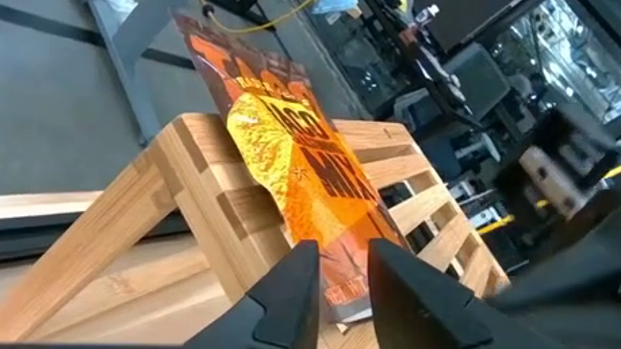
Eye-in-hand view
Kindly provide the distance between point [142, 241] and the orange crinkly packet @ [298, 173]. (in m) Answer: 0.205 meters
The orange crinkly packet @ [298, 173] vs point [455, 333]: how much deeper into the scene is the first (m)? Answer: 0.091 meters
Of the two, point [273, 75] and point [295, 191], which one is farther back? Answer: point [273, 75]
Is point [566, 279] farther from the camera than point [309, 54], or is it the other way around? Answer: point [309, 54]
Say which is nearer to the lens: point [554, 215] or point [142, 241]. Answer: point [554, 215]
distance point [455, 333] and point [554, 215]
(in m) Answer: 0.174 meters
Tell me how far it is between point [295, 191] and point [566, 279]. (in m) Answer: 0.098 meters
